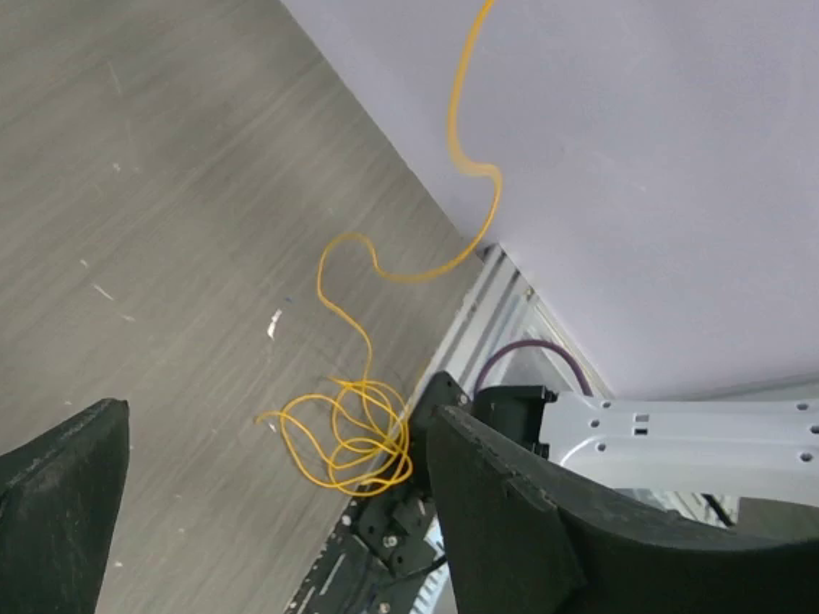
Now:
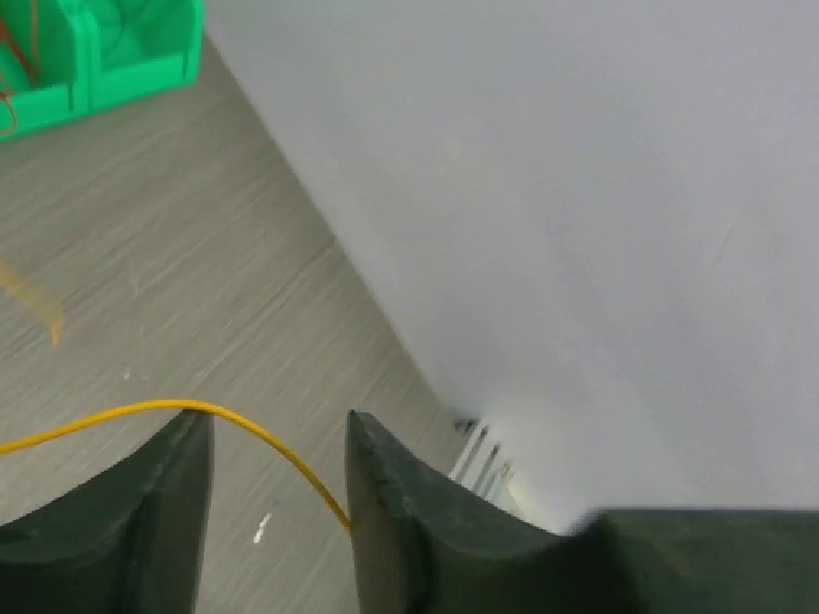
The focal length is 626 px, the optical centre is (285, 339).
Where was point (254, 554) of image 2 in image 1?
[269, 345]
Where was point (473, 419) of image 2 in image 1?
[490, 244]
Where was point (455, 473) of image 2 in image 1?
[474, 294]
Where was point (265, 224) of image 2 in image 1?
[246, 36]
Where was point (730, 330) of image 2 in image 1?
[745, 55]
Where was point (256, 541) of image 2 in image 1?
[269, 333]
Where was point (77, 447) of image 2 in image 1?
[72, 227]
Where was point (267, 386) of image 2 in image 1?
[266, 189]
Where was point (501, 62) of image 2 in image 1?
out of view
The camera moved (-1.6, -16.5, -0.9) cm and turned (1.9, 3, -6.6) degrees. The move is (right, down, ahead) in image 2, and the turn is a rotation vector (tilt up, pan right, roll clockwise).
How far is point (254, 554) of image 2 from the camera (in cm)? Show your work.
In image 1: (269, 345)
Lens distortion: small
Without the rotation = (269, 345) rotated by (-1.9, -3, 6.6) degrees = (234, 362)
Parallax in y = 362 - 554 = -192 px
Pixels from centre = 362 - 339 = 23 px
Depth = (focal length · move down - pixels from centre · move ahead) / parallax = (626 · (-16.5) - 23 · (-0.9)) / (-192) = (-10329 - (-20.7)) / (-192) = -10308.3 / (-192) = 53.7 cm
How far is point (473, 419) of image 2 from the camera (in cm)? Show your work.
In image 1: (490, 244)
Lens distortion: small
Without the rotation = (490, 244) rotated by (-1.9, -3, 6.6) degrees = (462, 288)
Parallax in y = 288 - 419 = -131 px
Pixels from centre = 288 - 339 = -51 px
Depth = (focal length · move down - pixels from centre · move ahead) / parallax = (626 · (-16.5) - (-51) · (-0.9)) / (-131) = (-10329 - 45.9) / (-131) = -10374.9 / (-131) = 79.2 cm
